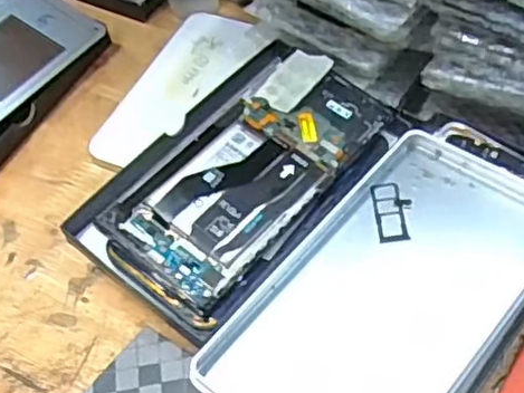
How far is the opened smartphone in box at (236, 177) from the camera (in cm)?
36.5
